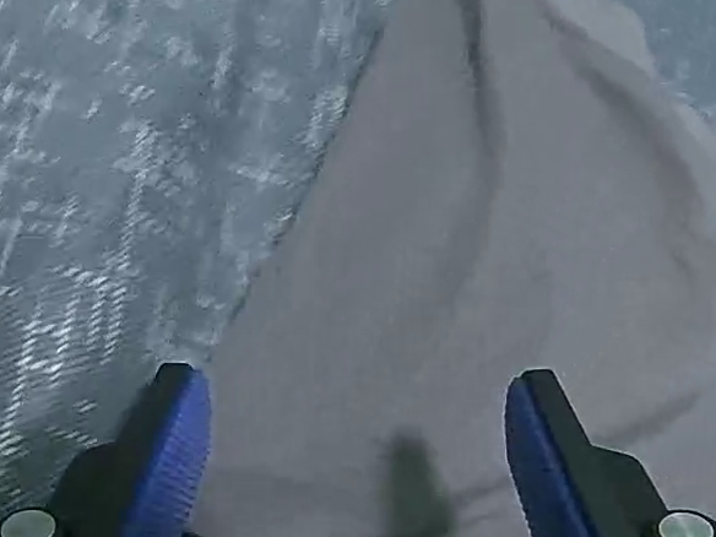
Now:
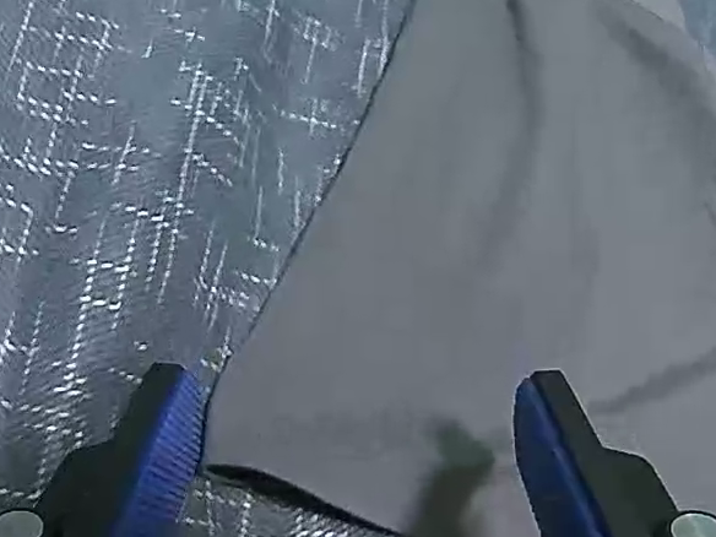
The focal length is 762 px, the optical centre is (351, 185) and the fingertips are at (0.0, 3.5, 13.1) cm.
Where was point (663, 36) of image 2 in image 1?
[630, 79]
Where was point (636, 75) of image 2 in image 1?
[602, 117]
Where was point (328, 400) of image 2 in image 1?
[271, 461]
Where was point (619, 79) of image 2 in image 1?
[583, 121]
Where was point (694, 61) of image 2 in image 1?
[660, 106]
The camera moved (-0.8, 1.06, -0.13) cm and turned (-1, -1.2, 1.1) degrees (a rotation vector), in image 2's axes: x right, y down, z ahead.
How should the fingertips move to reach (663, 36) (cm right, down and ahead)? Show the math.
In image 1: (630, 79)
Lens distortion: too large to triangulate
Depth by eye: about 27.1 cm
Right of the camera: about 12.0 cm
Down from the camera: about -5.7 cm
Offset = (right, down, depth) - fingertips = (12.0, -5.7, 27.1) - (0.0, 3.5, 13.1) = (12.0, -9.2, 14.0) cm
Between the fingers? no
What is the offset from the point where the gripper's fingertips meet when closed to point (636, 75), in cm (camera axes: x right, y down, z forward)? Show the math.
In image 1: (602, 117)
Lens distortion: too large to triangulate
Depth by eye: about 25.3 cm
Right of the camera: about 10.0 cm
Down from the camera: about -3.9 cm
Offset = (right, down, depth) - fingertips = (10.0, -3.9, 25.3) - (0.0, 3.5, 13.1) = (10.0, -7.4, 12.2) cm
Between the fingers? no
